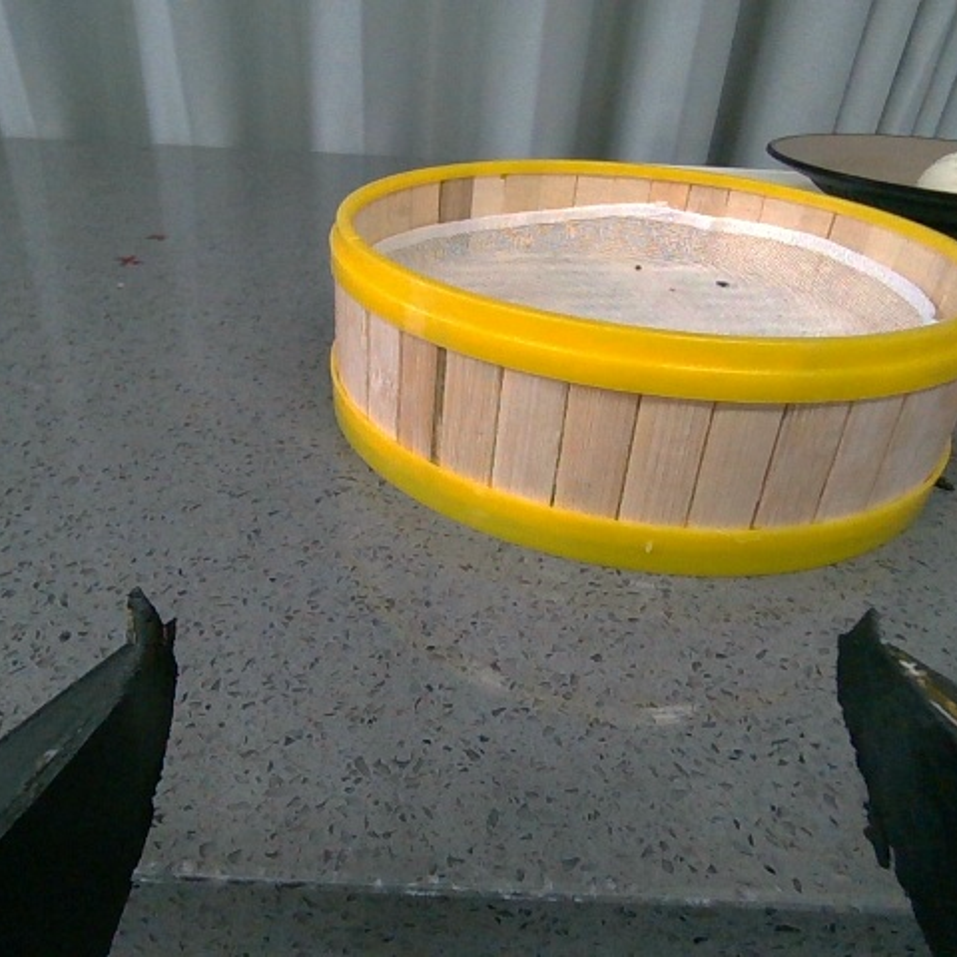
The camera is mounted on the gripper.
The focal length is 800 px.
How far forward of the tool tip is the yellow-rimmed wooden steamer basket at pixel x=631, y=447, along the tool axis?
~10.0 cm
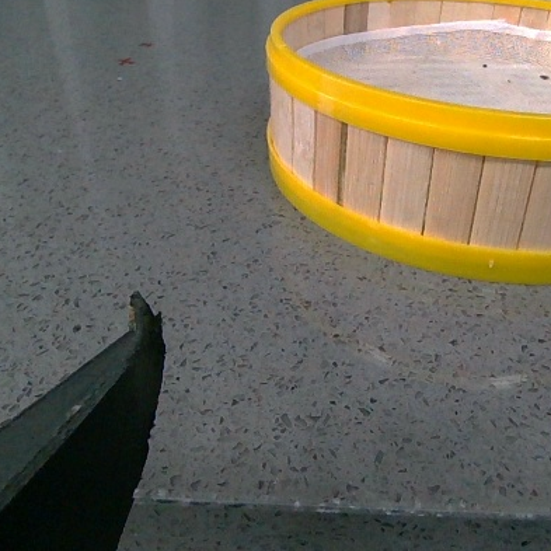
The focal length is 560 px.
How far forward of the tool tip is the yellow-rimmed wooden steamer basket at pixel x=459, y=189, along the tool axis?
~10.0 cm
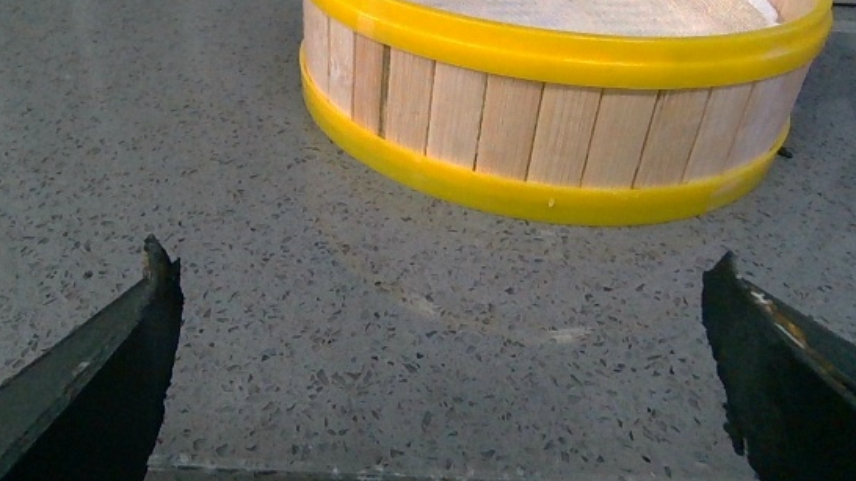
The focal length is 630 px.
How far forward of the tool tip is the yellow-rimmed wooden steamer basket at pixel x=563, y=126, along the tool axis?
~9.7 cm
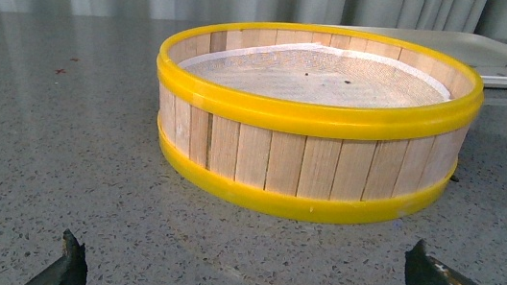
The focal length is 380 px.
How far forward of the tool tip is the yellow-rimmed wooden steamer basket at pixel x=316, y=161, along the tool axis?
~9.7 cm
